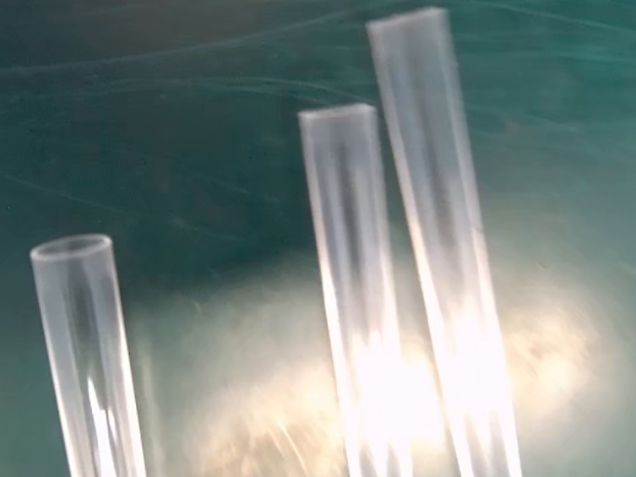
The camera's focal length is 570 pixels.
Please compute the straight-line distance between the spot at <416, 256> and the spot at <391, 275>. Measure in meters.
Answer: 0.008 m
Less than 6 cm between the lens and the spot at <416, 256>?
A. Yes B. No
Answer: B
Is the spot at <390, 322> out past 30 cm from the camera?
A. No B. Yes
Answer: A
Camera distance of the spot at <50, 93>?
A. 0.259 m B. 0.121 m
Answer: B
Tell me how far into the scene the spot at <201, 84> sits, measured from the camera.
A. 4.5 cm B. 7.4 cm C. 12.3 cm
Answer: C
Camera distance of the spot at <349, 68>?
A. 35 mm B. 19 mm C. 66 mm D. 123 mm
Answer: D
